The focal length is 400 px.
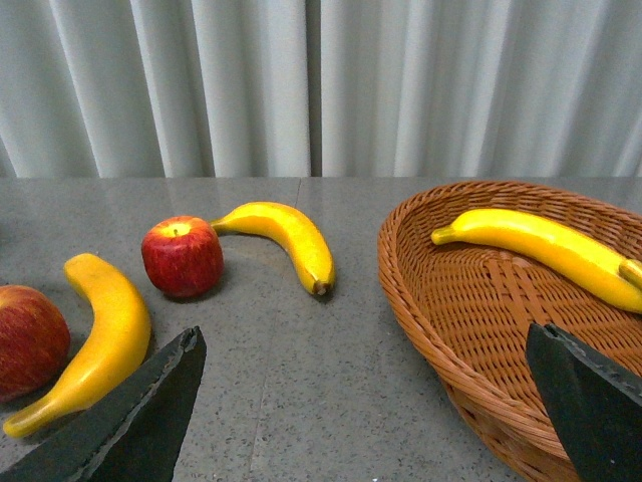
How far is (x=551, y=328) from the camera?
9.7 centimetres

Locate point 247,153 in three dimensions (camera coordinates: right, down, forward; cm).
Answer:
(-12.2, -15.1, 65.2)

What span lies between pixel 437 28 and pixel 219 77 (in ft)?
1.04

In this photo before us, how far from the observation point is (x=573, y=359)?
8.5 centimetres

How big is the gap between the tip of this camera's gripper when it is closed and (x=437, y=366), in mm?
126

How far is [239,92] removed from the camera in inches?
23.72

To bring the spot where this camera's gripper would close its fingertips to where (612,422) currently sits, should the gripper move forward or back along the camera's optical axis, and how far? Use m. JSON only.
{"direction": "back", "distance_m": 0.024}

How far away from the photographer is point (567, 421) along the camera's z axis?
87mm

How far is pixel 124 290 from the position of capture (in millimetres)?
321

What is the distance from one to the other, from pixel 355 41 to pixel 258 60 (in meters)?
0.14

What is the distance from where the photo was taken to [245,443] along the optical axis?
0.789ft

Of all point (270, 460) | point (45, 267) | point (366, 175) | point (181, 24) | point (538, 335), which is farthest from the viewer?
point (366, 175)

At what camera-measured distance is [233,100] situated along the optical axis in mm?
602

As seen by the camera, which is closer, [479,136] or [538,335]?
[538,335]

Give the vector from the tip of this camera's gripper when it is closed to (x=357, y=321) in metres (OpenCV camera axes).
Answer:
(0.022, 0.041, 0.235)

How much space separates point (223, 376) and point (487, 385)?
0.18 meters

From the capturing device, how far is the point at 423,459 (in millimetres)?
231

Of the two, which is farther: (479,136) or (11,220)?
(479,136)

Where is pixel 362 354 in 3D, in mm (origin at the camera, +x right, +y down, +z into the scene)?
(31, 82, 302)

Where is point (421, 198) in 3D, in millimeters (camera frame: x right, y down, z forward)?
(101, -48, 402)

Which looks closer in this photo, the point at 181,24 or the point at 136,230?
the point at 136,230

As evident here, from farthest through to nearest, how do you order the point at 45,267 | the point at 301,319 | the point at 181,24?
the point at 181,24 → the point at 45,267 → the point at 301,319

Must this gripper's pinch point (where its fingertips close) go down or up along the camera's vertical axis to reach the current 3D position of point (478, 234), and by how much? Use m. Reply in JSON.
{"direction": "up", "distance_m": 0.034}

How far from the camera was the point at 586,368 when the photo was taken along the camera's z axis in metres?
0.08

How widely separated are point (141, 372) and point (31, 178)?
737 mm

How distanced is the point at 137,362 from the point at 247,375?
7.6cm

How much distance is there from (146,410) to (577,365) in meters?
0.09
